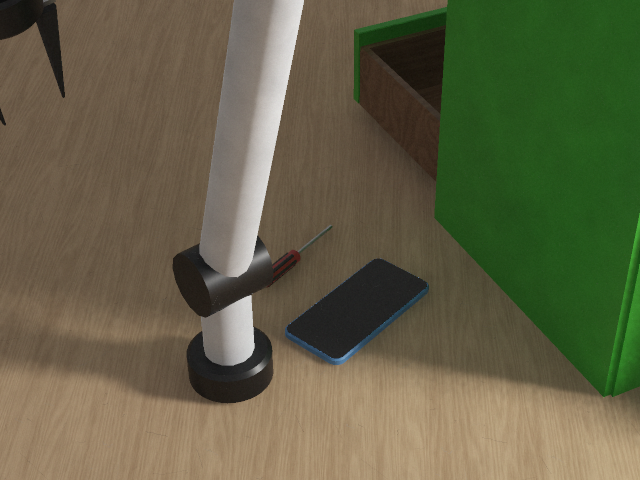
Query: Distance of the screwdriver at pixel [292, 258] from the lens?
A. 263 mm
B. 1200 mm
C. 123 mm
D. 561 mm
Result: B.
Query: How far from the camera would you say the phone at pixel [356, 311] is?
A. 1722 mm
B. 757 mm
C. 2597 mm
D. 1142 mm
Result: D.
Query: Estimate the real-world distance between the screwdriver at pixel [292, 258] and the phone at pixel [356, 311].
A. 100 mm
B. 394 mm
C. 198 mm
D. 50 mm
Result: A.
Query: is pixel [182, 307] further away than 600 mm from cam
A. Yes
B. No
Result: A.
